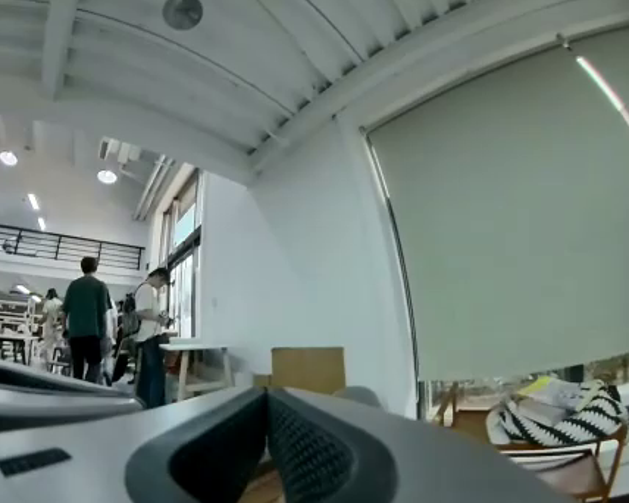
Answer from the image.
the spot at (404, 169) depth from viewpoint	58.6 inches
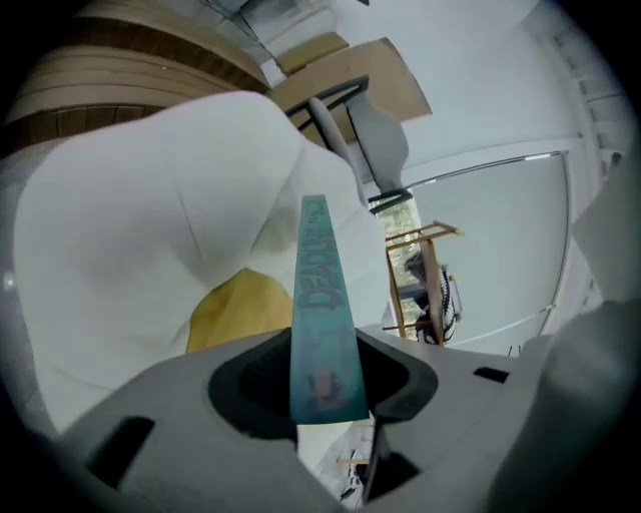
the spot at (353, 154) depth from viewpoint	30.8 inches
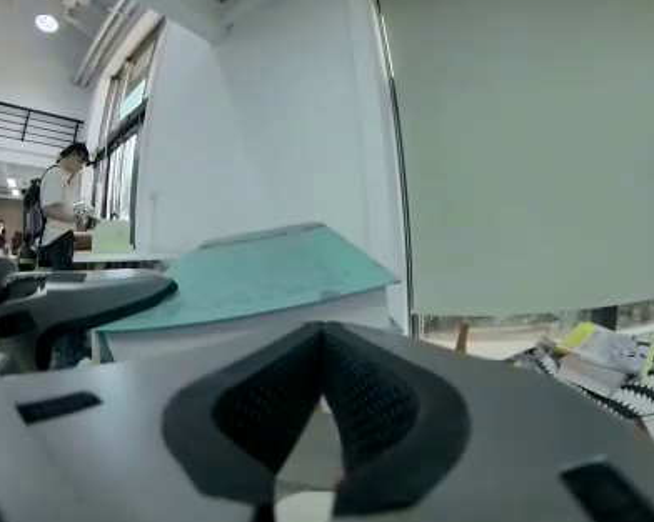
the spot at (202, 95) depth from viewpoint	56.9 inches
